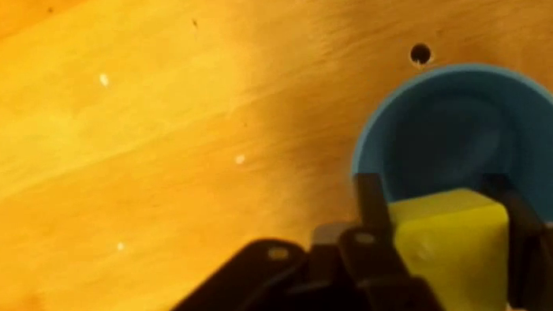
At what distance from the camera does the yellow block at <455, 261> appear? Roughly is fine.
140 mm
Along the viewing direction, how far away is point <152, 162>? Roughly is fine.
320 mm
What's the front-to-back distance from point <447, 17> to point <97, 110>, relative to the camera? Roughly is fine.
56 mm
